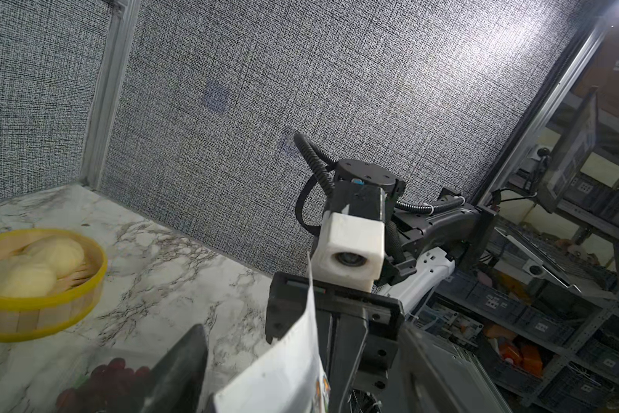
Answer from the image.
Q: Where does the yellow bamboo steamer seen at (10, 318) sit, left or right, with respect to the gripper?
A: Left.
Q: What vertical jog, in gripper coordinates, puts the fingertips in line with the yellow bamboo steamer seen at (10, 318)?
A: Down 18.9 cm.
